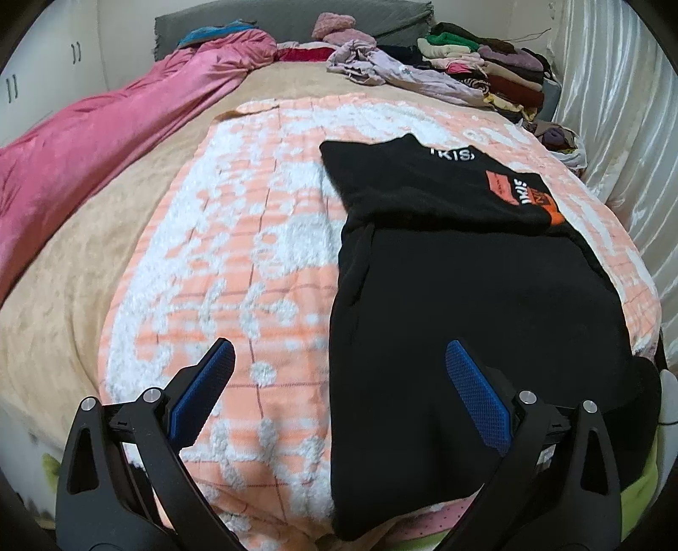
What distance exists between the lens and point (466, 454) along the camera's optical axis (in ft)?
0.407

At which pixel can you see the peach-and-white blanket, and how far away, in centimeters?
(237, 237), 24.1 centimeters

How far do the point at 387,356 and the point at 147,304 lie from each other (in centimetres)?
20.4

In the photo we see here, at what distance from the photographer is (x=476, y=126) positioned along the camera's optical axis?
1.836ft

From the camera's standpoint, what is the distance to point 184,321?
0.584ft

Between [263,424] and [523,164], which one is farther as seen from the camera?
[523,164]

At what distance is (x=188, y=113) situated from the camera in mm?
512

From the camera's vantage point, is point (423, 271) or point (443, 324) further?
point (423, 271)

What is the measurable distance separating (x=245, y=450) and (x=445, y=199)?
0.300 metres

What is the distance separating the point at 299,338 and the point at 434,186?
22.8cm

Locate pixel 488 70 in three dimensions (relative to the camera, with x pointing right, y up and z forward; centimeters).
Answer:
(101.1, 134.4, 114.5)

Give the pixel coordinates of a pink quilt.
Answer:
(106, 127)

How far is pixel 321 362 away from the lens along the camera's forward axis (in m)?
0.172

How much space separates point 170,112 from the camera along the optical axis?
1.480ft

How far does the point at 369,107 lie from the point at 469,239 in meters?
0.441

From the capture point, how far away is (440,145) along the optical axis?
42.7 centimetres

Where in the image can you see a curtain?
[627,127]

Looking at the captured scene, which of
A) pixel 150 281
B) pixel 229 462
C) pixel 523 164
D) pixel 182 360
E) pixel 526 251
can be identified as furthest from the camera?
pixel 523 164

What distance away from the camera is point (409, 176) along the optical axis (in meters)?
0.288

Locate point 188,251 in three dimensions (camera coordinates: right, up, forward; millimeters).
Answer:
(-149, 19, 229)
